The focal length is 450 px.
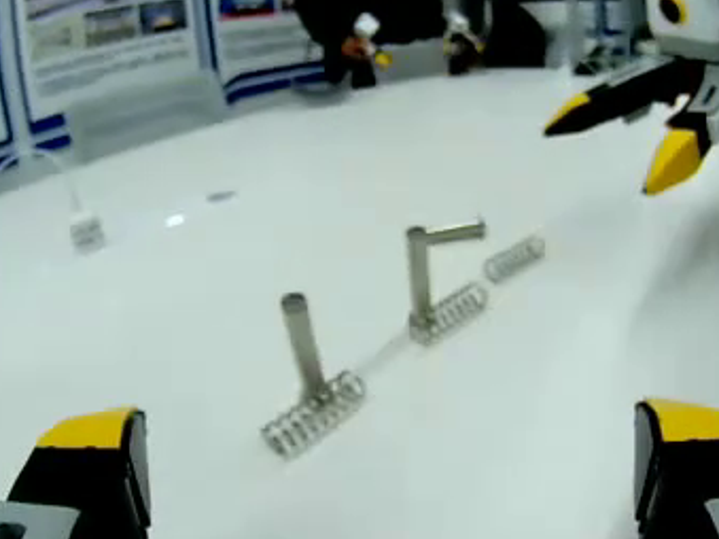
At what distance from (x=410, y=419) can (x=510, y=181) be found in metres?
0.33

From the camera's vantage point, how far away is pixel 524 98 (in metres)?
0.90

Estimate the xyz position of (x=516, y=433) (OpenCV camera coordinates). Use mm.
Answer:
(66, 73, 177)

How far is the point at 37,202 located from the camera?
0.62 meters

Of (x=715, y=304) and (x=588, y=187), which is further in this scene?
(x=588, y=187)

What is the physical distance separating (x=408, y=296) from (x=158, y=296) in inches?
7.33

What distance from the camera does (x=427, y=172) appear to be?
505 millimetres

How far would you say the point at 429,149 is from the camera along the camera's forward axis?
594mm

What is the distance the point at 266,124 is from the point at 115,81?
1.29 meters

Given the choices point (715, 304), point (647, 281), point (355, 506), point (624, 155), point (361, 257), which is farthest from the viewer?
point (624, 155)

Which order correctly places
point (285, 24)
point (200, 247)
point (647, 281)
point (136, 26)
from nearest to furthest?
point (647, 281), point (200, 247), point (136, 26), point (285, 24)

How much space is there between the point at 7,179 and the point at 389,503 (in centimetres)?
208.3

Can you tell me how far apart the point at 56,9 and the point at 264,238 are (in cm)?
191.2

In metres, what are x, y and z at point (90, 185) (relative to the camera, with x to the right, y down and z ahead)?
(-0.470, -0.128, 0.673)

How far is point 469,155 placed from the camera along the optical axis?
549 mm

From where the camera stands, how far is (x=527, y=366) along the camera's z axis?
213 millimetres

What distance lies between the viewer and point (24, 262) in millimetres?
398

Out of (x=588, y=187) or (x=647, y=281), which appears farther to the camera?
(x=588, y=187)

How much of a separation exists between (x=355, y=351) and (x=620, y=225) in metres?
0.24

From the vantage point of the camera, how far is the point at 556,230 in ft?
1.11

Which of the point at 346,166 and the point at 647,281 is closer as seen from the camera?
the point at 647,281

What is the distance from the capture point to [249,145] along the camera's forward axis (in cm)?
76.0

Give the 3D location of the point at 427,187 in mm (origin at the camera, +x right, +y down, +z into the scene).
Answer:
(71, -84, 459)
